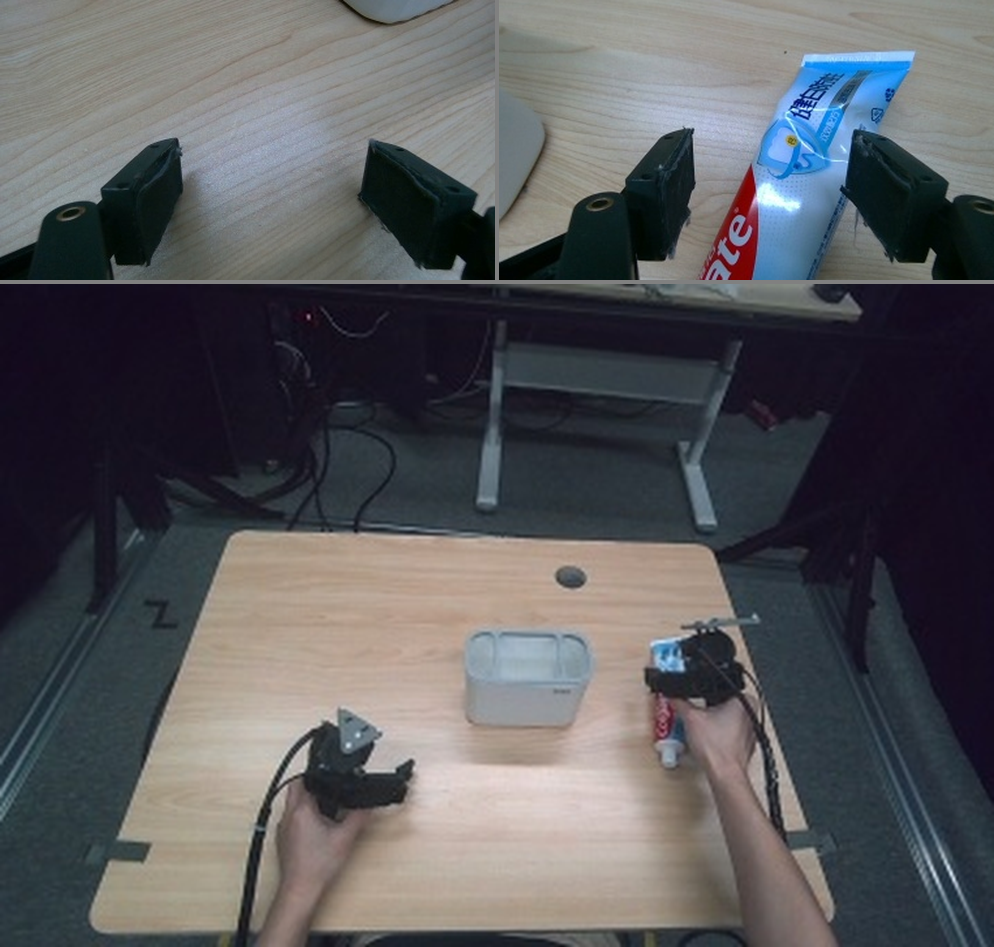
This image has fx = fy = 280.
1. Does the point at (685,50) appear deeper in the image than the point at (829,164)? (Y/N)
Y
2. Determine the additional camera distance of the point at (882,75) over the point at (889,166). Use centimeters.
About 5.8 centimetres
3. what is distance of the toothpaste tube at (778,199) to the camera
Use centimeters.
About 11.1 centimetres
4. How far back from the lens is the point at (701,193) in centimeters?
About 14.4 centimetres
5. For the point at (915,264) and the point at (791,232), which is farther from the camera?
The point at (915,264)
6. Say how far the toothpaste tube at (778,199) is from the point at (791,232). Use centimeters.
About 1.3 centimetres
